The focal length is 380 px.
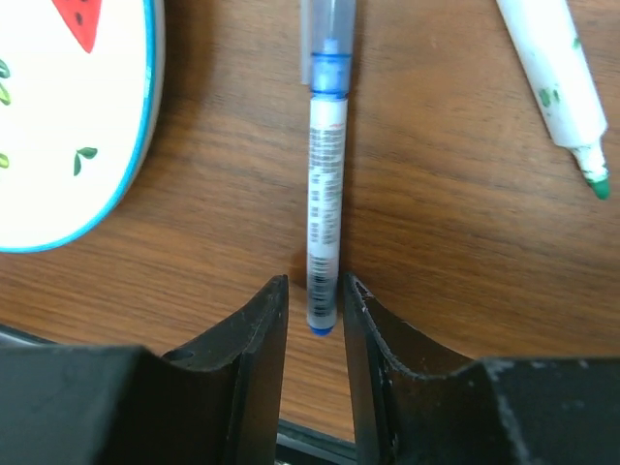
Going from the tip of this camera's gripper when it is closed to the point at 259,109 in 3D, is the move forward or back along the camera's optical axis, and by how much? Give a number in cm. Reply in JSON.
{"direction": "back", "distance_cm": 2.1}

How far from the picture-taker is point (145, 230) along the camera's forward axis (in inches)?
6.58

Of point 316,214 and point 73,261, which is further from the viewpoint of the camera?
point 73,261

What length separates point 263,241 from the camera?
0.504 ft

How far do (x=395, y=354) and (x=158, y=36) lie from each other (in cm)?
10.4

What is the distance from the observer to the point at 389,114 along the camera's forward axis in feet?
0.390

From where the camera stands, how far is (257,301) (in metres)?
0.114

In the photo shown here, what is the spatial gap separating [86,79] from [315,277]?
106 mm

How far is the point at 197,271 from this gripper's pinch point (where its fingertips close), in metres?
0.057

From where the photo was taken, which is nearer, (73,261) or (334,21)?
(334,21)

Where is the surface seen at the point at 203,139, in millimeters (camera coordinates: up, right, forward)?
(36, -42, 139)

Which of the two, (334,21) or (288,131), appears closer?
(334,21)

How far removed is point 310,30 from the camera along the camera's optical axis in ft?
0.355

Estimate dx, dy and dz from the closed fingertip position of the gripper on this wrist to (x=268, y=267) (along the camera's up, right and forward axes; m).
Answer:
(0.006, -0.019, 0.010)

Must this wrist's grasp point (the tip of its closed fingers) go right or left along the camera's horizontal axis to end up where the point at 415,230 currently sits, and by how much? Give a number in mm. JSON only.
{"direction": "right", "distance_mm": 36}

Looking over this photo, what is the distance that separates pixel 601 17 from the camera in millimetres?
95

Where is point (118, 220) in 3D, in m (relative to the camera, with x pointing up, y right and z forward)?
(0.008, -0.089, 0.169)

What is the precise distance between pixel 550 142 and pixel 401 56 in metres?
0.051

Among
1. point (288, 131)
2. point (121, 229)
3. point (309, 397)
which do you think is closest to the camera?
point (288, 131)

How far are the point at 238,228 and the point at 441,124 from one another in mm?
85

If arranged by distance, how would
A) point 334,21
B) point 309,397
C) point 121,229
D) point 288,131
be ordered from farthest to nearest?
point 309,397, point 121,229, point 288,131, point 334,21

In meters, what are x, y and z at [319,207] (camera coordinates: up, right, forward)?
(0.010, 0.001, 0.128)

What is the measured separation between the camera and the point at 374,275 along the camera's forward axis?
148 millimetres

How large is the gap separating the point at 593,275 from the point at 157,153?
0.532ft

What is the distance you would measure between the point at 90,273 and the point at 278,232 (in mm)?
109

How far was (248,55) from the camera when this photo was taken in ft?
0.398

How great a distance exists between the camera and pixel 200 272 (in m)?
0.171
